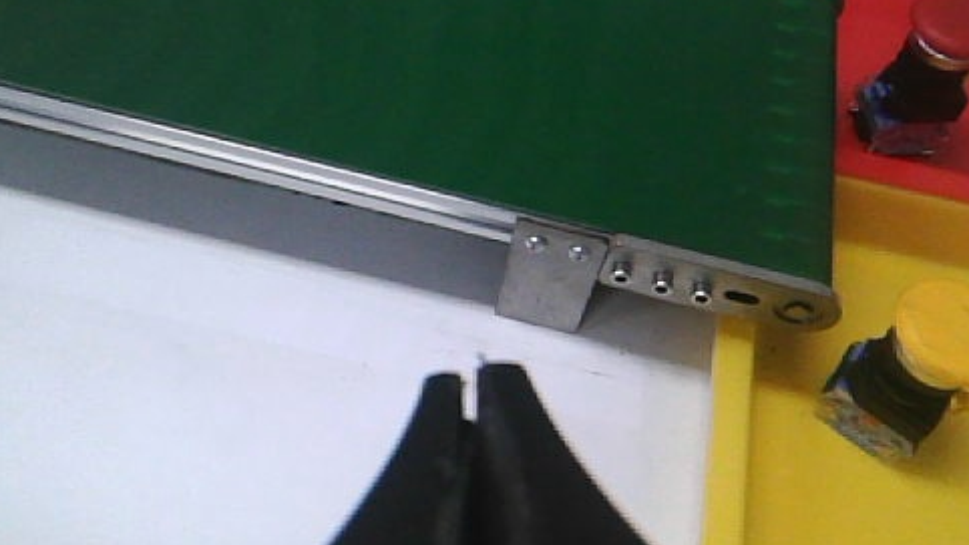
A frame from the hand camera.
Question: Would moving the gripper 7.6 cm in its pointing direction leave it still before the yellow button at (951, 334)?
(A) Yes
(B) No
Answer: A

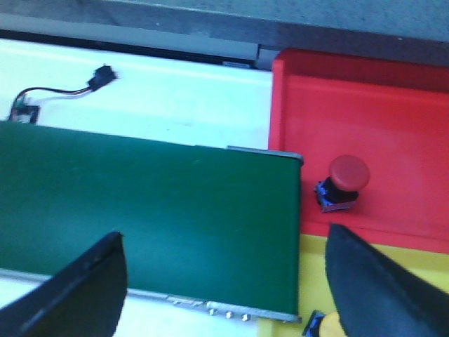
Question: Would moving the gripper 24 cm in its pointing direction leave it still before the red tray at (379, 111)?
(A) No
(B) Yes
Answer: B

